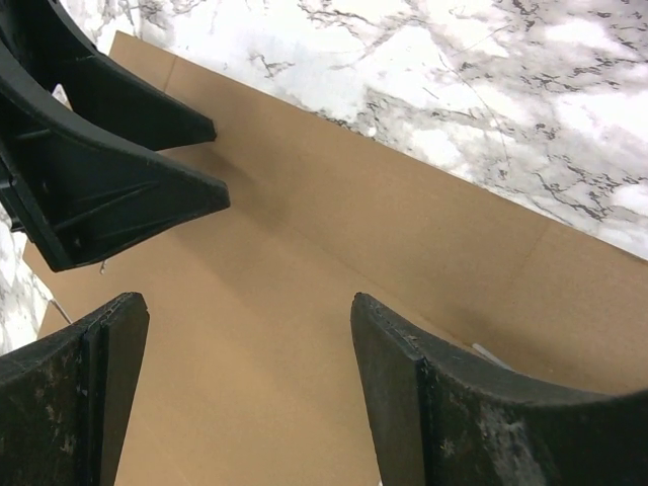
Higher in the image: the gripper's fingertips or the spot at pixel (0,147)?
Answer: the spot at pixel (0,147)
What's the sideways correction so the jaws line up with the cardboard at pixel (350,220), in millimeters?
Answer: right 49 mm
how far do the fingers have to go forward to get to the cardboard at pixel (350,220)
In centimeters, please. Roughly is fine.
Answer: around 7 cm
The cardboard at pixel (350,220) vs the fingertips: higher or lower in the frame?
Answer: higher
